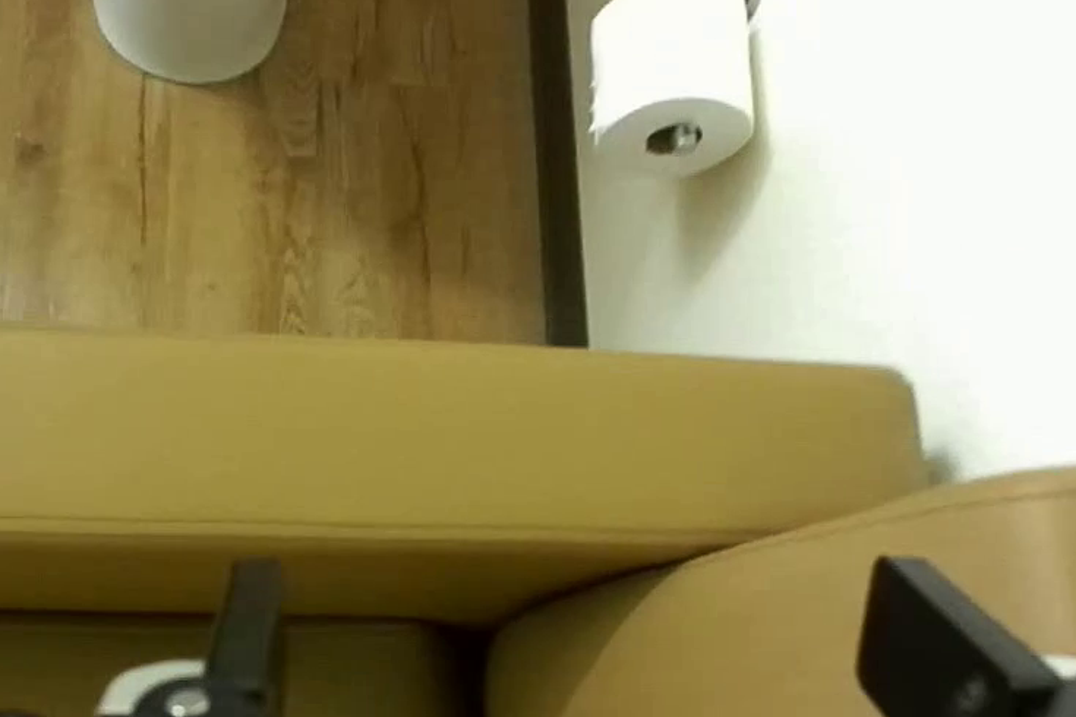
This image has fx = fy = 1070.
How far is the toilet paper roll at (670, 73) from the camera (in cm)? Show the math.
Actual size ≈ 11.8 cm
Endpoints: (592, 73), (751, 73)
Apparent size = 751 - 592 = 159 px
Distance = focal length * actual size / apparent size = 1070 * 11.8 / 159 = 79.4 cm
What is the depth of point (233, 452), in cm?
49.0
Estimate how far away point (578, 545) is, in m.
0.512
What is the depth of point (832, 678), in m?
0.445
